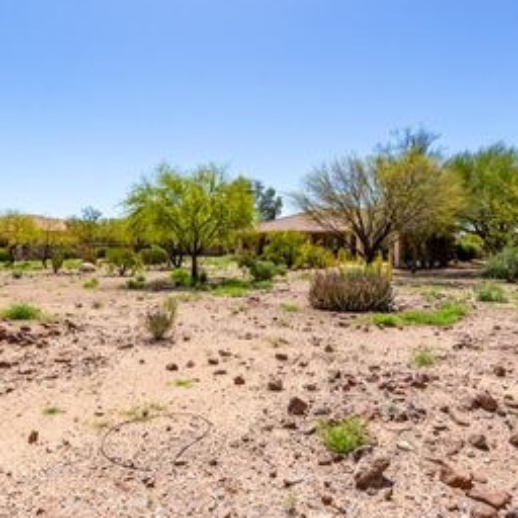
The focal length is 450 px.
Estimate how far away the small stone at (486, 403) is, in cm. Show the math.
Edges: (469, 400), (499, 405)
True size ≈ 27.8 cm
Size in the image = sqrt((499 - 469)^2 + (405 - 400)^2) = 30 px
Distance = focal length * true size / size in the image = 450 * 27.8 / 30 = 417.0 cm
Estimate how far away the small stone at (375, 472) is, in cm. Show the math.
Edges: (354, 482), (391, 482)
True size ≈ 25.1 cm
Size in the image = 391 - 354 = 37 px
Distance = focal length * true size / size in the image = 450 * 25.1 / 37 = 305.3 cm
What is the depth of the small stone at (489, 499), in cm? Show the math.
Edges: (472, 488), (509, 503)
True size ≈ 24.9 cm
Size in the image = sqrt((509 - 472)^2 + (503 - 488)^2) = 40 px
Distance = focal length * true size / size in the image = 450 * 24.9 / 40 = 280.1 cm
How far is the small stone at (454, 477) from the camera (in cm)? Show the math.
Edges: (439, 473), (472, 484)
True size ≈ 22.8 cm
Size in the image = sqrt((472 - 439)^2 + (484 - 473)^2) = 35 px
Distance = focal length * true size / size in the image = 450 * 22.8 / 35 = 293.1 cm
